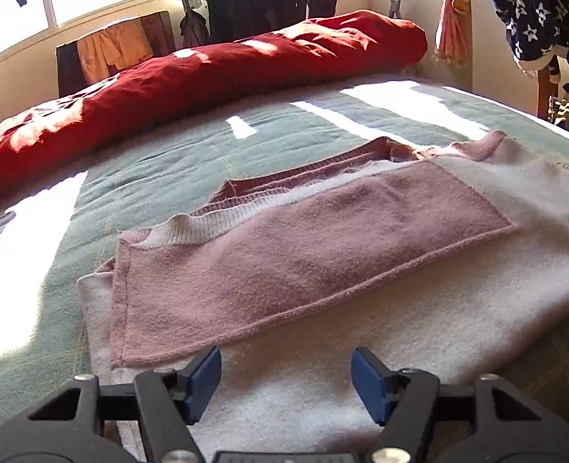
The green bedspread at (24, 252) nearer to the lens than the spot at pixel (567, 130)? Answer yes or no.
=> Yes
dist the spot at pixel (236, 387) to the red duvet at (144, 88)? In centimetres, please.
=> 73.6 centimetres
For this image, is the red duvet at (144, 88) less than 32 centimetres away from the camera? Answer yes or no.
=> No
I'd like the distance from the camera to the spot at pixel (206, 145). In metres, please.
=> 0.556 metres
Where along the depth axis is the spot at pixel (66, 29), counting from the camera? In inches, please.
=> 70.1 inches
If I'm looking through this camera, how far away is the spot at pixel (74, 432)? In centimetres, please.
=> 5.9 centimetres
